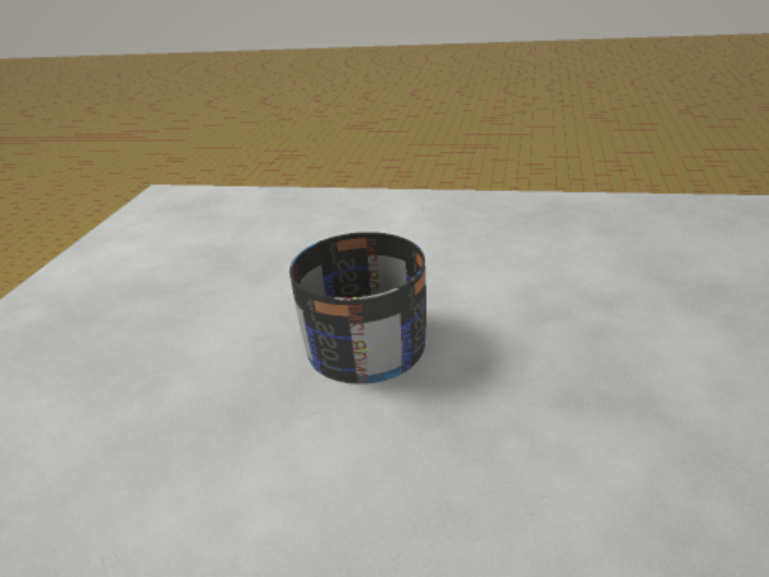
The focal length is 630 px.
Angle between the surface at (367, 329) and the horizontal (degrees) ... 89
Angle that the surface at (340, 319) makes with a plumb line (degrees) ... 0
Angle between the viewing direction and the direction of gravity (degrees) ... 58
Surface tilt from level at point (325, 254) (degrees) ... 90
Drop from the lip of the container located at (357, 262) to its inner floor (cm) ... 3.9
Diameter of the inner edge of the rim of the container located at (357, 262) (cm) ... 5.4
